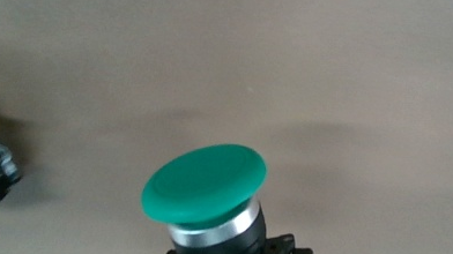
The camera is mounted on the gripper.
Prompt: Tell me how wide the green-capped button near (203, 184) is. Report lengths in meters.
Response: Approx. 0.037 m

